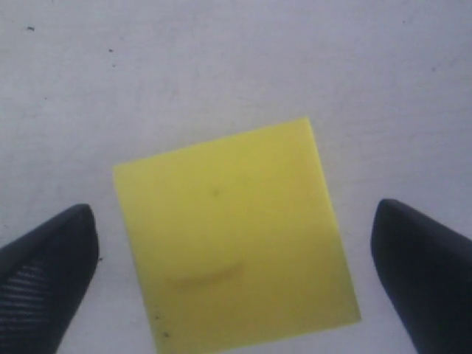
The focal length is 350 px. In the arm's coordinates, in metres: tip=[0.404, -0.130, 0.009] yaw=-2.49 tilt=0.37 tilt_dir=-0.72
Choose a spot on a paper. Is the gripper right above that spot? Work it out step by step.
Paper: pixel (230, 220)
Spot straight below the gripper: (229, 244)
Offset right in the picture ≈ 0.001 m
Offset up in the picture ≈ 0.011 m
Picture right, in the arm's axes = (cos(yaw), sin(yaw)) = (cos(-2.49), sin(-2.49)) = (-0.795, -0.606)
Picture up, in the arm's axes = (-sin(yaw), cos(yaw)) = (0.606, -0.795)
Move = offset right × picture right + offset up × picture up = 0.001 × (-0.795, -0.606) + 0.011 × (0.606, -0.795) = (0.006, -0.009) m
Goal = tip + move = (0.404, -0.130) + (0.006, -0.009) = (0.410, -0.139) m
Length of the move = √(0.006² + (-0.009)²) = 0.011 m
Lined up (within 0.02 m)? 0.011 < 0.02, so yes
